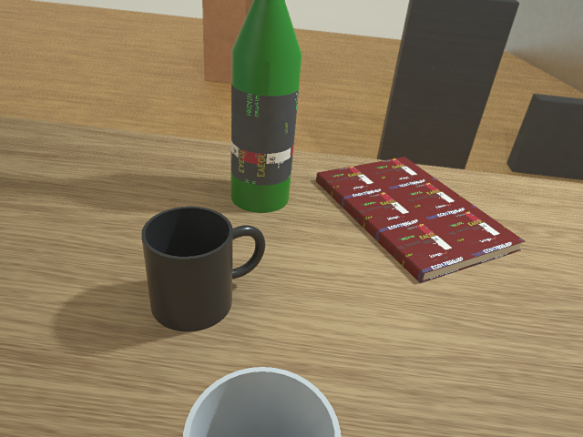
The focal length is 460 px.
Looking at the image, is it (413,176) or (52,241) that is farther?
(413,176)

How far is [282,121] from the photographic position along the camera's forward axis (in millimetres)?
512

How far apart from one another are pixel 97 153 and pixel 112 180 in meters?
0.086

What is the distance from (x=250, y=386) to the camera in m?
0.259

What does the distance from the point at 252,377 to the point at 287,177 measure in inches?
13.46

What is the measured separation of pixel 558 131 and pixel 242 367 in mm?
2173

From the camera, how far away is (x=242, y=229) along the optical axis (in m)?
0.418

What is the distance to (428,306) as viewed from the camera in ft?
1.508

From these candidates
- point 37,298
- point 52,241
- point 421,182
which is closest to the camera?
point 37,298

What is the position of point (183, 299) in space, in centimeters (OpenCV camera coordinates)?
(-9.1, 6.8, 38.6)

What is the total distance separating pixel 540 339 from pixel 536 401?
0.253 ft

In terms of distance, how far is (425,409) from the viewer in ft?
1.192

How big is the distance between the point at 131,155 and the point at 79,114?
195.7 cm

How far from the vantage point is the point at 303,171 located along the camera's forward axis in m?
0.671

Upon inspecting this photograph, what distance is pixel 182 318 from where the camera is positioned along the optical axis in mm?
398

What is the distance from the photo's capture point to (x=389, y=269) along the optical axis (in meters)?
0.503

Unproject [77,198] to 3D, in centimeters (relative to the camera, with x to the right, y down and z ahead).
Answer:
(-26.3, -2.4, 56.7)

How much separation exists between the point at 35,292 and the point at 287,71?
1.079 ft

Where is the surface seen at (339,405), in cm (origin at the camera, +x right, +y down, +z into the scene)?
(3.7, 14.6, 36.0)

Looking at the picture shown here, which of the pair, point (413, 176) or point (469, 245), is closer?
point (469, 245)

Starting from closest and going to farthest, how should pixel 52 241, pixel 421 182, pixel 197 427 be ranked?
pixel 197 427 < pixel 52 241 < pixel 421 182

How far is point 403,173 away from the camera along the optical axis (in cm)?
66.1

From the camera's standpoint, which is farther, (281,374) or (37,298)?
(37,298)
